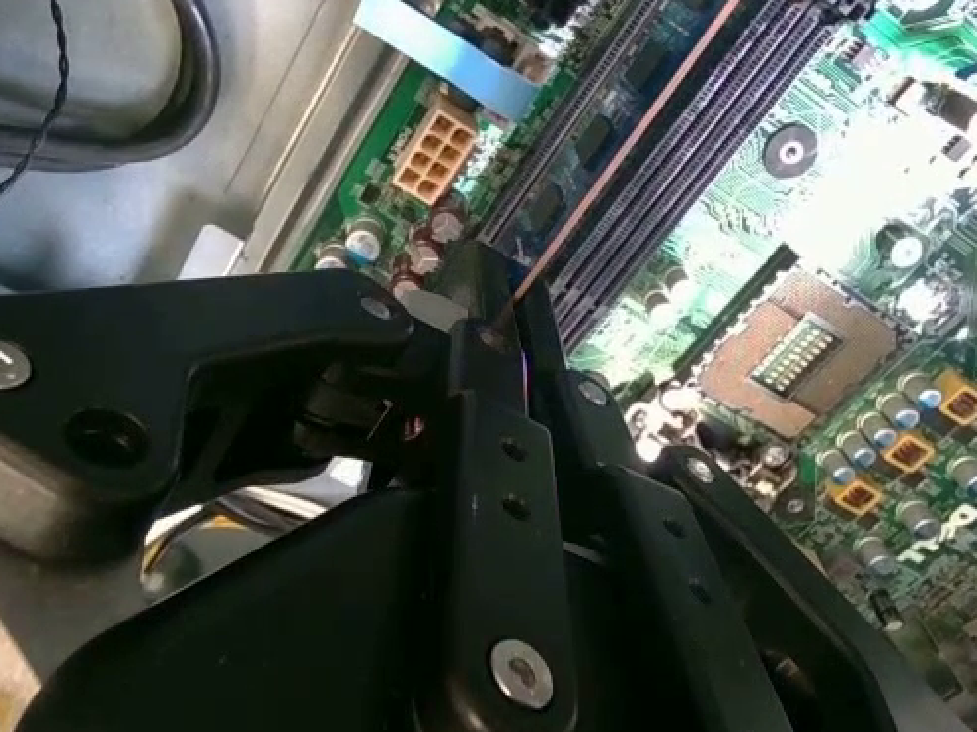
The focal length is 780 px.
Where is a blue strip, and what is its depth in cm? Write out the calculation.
Position in the image: (385, 18)
Endpoints: (361, 1), (530, 108)
Apparent size = sqrt((530 - 361)^2 + (108 - 1)^2) = 200 px
True size ≈ 3.6 cm
Distance = focal length * true size / apparent size = 780 * 3.6 / 200 = 14.0 cm
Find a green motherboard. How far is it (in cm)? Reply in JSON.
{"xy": [859, 320], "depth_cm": 19.0}
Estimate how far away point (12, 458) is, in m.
0.062
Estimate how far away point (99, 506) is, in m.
0.063
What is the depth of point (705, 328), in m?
0.192
